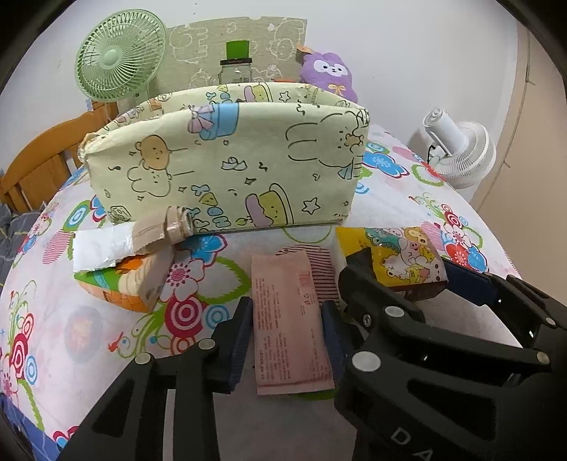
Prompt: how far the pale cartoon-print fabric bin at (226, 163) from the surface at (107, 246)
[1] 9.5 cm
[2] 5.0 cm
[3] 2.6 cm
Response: 1

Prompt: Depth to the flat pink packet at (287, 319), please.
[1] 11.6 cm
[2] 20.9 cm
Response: 1

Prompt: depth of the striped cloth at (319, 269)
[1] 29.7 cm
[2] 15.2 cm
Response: 2

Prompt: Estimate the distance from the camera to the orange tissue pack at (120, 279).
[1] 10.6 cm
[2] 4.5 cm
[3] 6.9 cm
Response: 1

